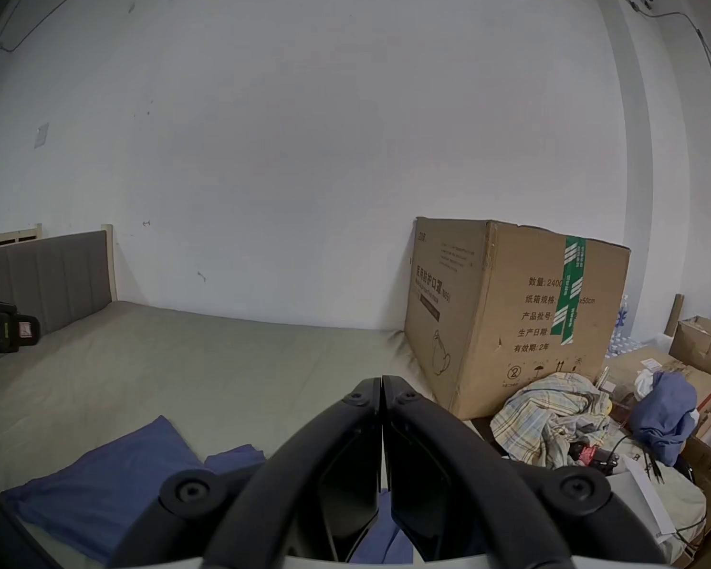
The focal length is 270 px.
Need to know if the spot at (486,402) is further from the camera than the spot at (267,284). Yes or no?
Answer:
No
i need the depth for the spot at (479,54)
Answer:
Approximately 878 mm
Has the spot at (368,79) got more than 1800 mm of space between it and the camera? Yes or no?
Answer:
No
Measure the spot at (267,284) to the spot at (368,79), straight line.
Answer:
Approximately 967 mm
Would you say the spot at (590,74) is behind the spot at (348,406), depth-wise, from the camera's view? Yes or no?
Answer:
Yes
